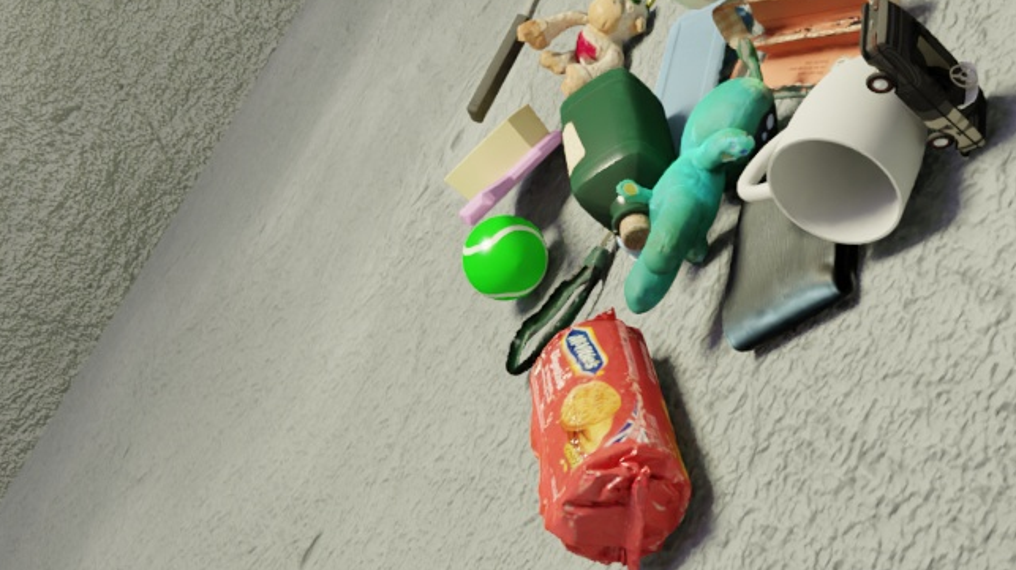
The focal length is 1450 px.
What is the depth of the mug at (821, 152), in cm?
76.7
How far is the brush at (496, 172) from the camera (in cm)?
113.4
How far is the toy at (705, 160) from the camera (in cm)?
87.4
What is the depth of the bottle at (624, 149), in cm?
93.8
